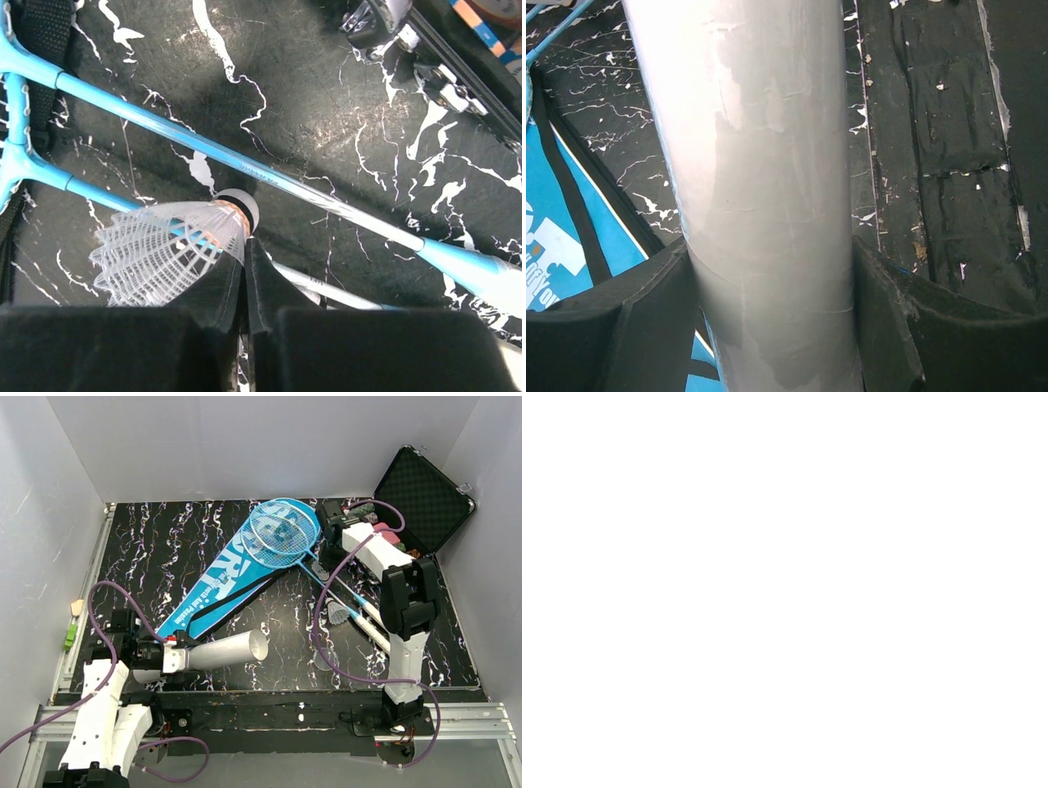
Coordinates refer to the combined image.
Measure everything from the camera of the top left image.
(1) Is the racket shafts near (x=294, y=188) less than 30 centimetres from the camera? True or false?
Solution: true
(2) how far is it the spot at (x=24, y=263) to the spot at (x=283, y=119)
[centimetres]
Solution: Just about 18.1 centimetres.
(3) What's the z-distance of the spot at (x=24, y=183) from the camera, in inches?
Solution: Approximately 7.4 inches.
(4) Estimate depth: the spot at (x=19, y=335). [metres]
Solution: 0.031 metres from the camera.
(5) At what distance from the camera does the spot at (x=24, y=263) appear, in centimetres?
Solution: Roughly 21.4 centimetres from the viewpoint.
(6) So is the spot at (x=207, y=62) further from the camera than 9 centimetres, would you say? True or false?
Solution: true
